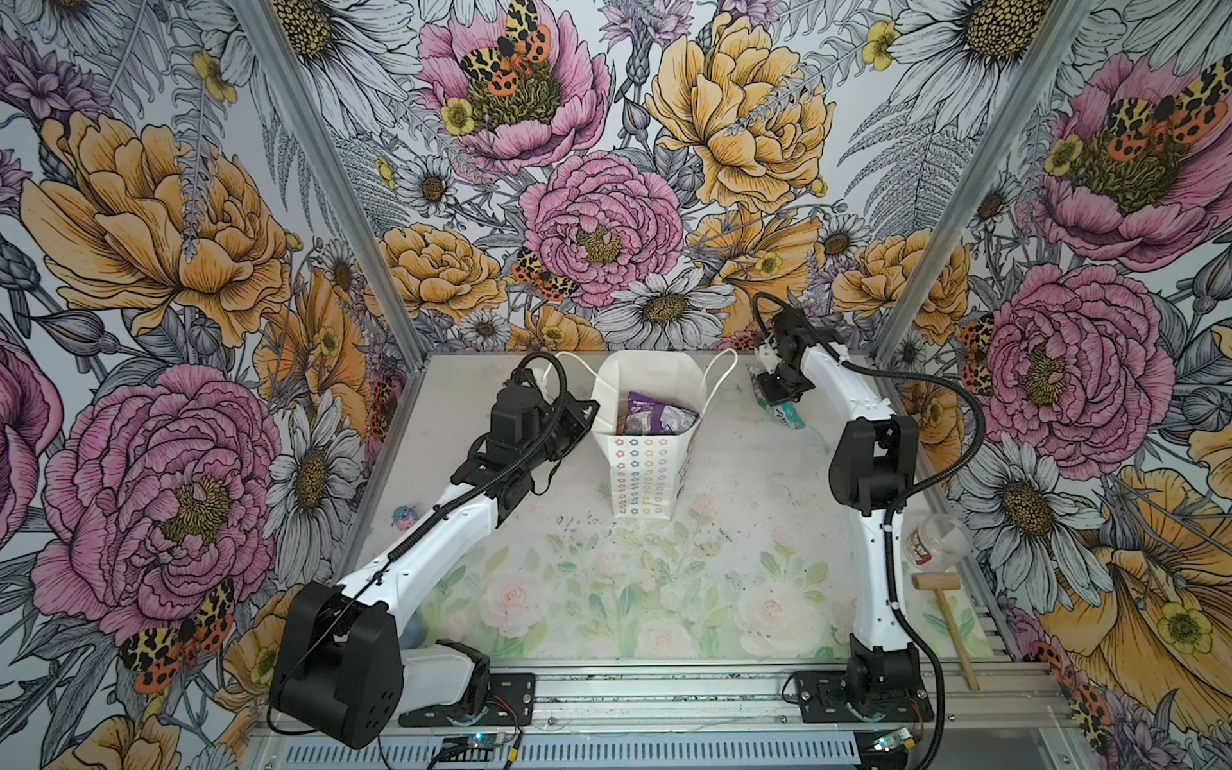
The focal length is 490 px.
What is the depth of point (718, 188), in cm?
95.3
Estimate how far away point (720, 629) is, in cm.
82.4
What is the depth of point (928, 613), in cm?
83.6
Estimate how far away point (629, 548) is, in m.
0.918
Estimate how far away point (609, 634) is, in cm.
82.1
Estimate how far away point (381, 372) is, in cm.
111.6
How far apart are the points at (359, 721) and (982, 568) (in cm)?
104.2
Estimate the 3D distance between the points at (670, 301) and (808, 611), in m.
0.706
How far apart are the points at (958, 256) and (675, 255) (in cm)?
57.5
